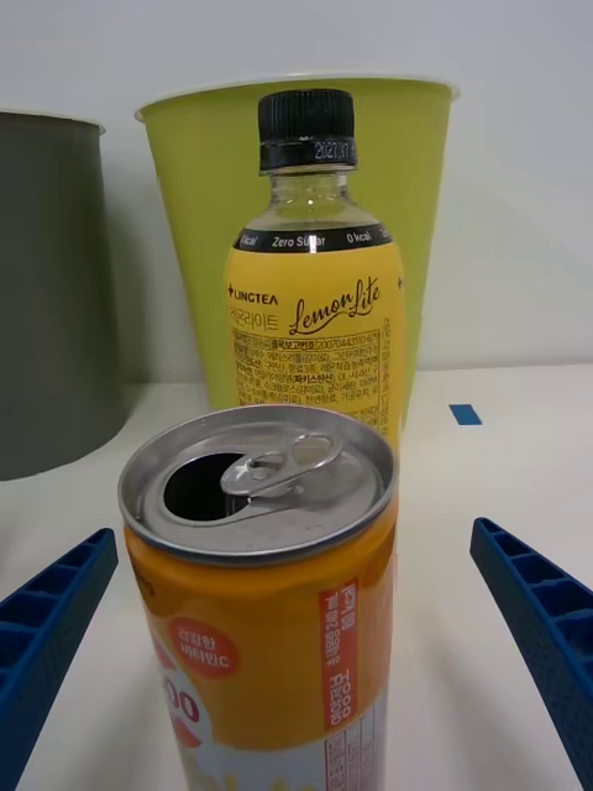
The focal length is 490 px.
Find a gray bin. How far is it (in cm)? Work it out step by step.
Location: (58, 336)
Endpoints: (62, 119), (62, 464)
Apparent size = 464 − 119 = 345 px
Physical size ≈ 22.7 cm
Distance from the camera = focal length × physical size ÷ apparent size = 490 × 22.7 ÷ 345 = 32.2 cm
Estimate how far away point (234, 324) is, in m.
0.161
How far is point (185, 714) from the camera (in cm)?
9.1
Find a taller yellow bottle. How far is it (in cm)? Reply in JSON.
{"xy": [314, 294], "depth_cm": 14.1}
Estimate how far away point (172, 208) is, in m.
0.299
